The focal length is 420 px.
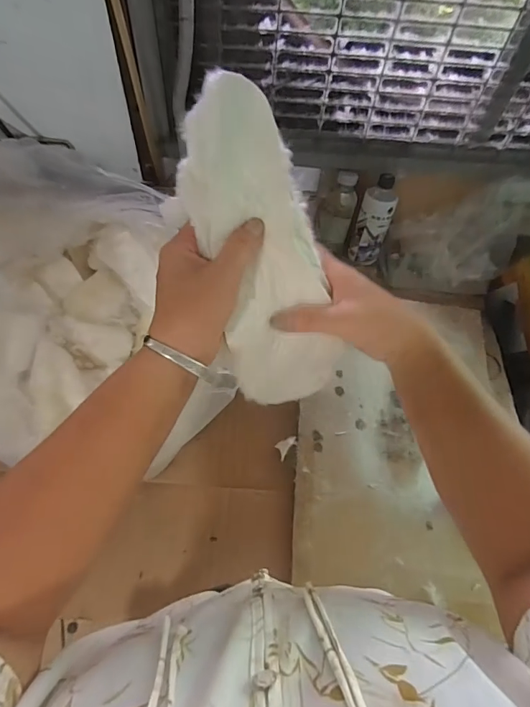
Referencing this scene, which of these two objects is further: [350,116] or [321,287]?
[350,116]

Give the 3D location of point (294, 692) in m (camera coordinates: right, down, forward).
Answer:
(0.016, 0.187, 0.232)

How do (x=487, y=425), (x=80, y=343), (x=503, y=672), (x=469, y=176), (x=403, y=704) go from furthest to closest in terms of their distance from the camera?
(x=469, y=176) → (x=80, y=343) → (x=487, y=425) → (x=503, y=672) → (x=403, y=704)

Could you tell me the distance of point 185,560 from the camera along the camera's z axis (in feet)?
2.01

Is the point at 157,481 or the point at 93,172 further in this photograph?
the point at 157,481

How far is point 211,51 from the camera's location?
2.092ft

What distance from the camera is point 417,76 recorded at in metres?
0.69

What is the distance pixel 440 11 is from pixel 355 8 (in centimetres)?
12.3

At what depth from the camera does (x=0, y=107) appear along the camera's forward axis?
0.75 m

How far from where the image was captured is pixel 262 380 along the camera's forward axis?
1.271 ft

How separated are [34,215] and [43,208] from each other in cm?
1.6

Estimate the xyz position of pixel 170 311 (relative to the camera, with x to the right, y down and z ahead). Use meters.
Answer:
(-0.065, -0.029, 0.289)

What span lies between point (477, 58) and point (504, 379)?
21.03 inches

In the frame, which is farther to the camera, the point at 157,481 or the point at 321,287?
the point at 157,481

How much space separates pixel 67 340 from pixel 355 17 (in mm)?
634

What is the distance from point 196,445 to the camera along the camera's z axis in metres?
0.69

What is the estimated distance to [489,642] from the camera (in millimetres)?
287

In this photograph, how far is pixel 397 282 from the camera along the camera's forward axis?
0.88 metres

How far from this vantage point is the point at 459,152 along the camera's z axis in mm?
789

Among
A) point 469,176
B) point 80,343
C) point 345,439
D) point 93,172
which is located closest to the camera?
point 93,172

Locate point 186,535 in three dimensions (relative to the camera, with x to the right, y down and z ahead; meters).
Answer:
(-0.118, 0.273, 0.631)

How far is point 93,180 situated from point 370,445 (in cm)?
56.1

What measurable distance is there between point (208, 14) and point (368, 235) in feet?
1.50
